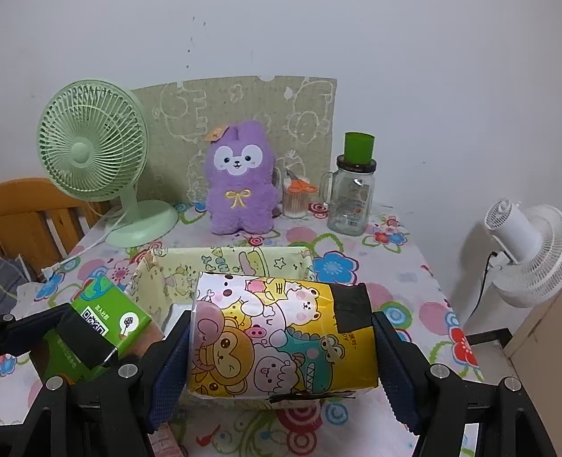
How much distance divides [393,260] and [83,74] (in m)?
0.796

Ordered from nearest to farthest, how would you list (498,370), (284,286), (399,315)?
(284,286) → (399,315) → (498,370)

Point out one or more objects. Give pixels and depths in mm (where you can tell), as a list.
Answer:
- cartoon tissue pack (281, 335): 95 mm
- plain white wall (330, 6)
- white fan (530, 246)
- table (414, 278): 408 mm

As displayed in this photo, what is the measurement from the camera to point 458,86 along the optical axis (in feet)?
1.545

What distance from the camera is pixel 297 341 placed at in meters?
0.094

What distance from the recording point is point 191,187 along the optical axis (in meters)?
0.619

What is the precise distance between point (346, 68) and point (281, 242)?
0.377 meters

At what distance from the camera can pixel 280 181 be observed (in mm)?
575

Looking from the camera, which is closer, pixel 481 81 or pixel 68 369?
pixel 68 369

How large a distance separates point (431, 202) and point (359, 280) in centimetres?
37.6

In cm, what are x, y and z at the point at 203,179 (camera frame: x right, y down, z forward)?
(-17.8, -11.3, 60.9)

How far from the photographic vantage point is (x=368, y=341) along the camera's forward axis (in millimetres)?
95

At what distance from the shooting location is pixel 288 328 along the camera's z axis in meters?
0.098

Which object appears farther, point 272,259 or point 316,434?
point 272,259

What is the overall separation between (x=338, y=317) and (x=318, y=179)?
1.738 feet

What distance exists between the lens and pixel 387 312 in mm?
349

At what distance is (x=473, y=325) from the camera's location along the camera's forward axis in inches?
37.19

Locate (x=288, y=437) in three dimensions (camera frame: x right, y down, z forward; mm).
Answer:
(7, 202, 209)
